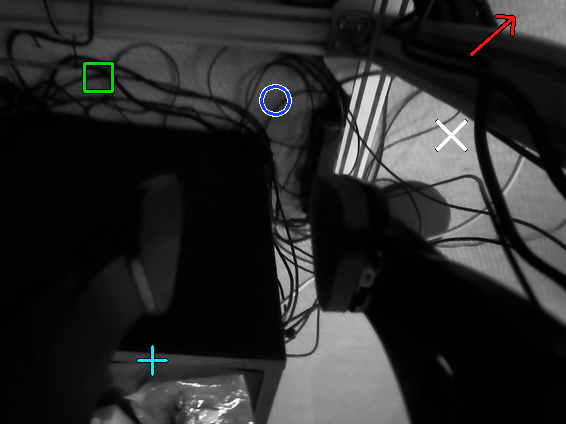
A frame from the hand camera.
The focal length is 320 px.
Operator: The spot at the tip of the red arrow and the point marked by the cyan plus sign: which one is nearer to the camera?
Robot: The point marked by the cyan plus sign.
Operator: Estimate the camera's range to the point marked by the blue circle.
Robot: 63.8 centimeters.
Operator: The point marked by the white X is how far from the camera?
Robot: 72.3 centimeters.
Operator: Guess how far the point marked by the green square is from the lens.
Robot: 58.1 centimeters.
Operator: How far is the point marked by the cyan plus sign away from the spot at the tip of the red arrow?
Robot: 88.7 centimeters.
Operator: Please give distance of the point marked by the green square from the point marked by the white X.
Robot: 73.1 centimeters.
